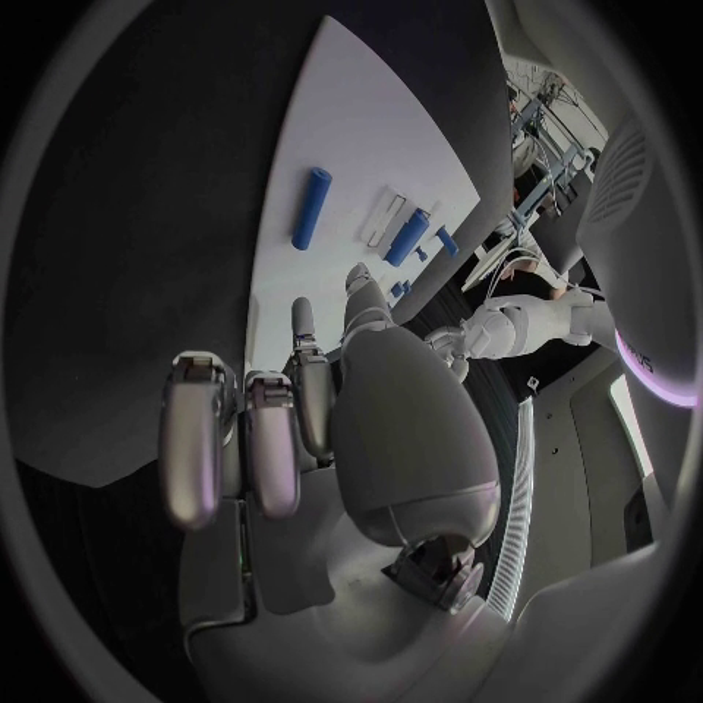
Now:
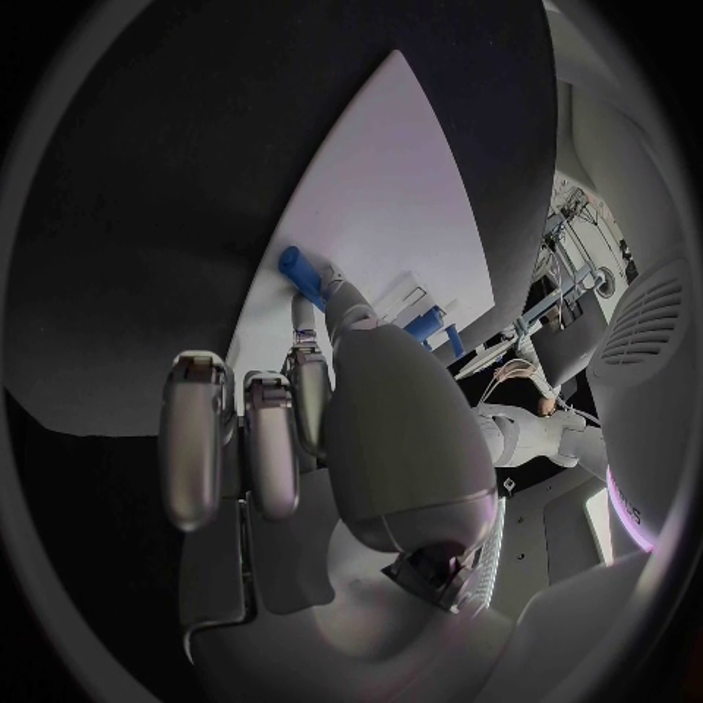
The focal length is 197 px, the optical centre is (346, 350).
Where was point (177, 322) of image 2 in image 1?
[200, 302]
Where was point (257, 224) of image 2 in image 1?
[252, 188]
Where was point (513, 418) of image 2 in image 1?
[519, 305]
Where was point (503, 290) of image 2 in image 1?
[485, 183]
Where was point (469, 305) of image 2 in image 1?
[453, 203]
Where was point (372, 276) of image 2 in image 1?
[355, 199]
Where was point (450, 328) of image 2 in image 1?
[440, 231]
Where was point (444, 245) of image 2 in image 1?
[412, 153]
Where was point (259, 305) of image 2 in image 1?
[267, 256]
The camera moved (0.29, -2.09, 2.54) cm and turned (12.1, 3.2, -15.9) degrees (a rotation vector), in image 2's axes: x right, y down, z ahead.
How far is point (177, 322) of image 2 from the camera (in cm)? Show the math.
In image 1: (200, 302)
Lens distortion: too large to triangulate
Depth ≈ 11.2 cm
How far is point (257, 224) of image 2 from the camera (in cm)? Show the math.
In image 1: (252, 188)
Lens distortion: too large to triangulate
Depth ≈ 8.9 cm
